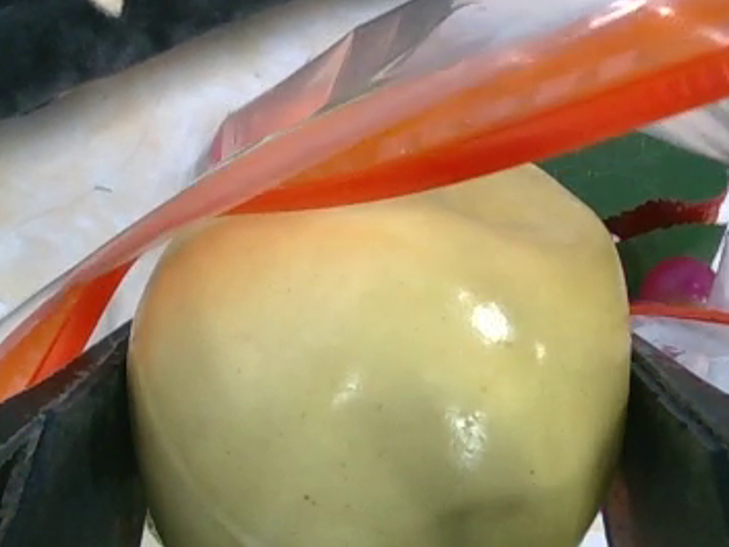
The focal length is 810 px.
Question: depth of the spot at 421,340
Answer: 9.6cm

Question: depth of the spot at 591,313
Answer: 10.6cm

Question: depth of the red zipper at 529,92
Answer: 8.6cm

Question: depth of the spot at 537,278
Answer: 10.3cm

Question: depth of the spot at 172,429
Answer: 10.2cm

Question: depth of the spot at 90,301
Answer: 11.6cm

